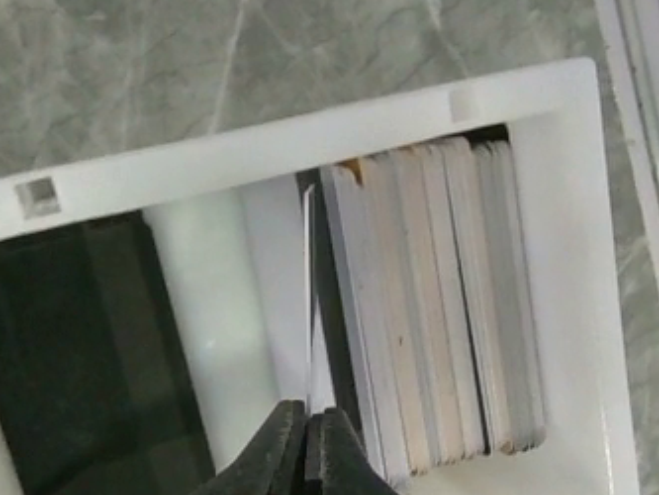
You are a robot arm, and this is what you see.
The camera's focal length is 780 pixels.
Between the point at (624, 167) and the point at (365, 349), which is nearer the lens? Answer: the point at (365, 349)
How much is the distance from the point at (624, 167) to the point at (513, 224)? Answer: approximately 10.8 cm
What's the length of the vector from the point at (586, 202) to the point at (365, 349)? Answer: approximately 6.5 cm
The point at (438, 94) or the point at (14, 64), farther from camera? Answer: the point at (14, 64)
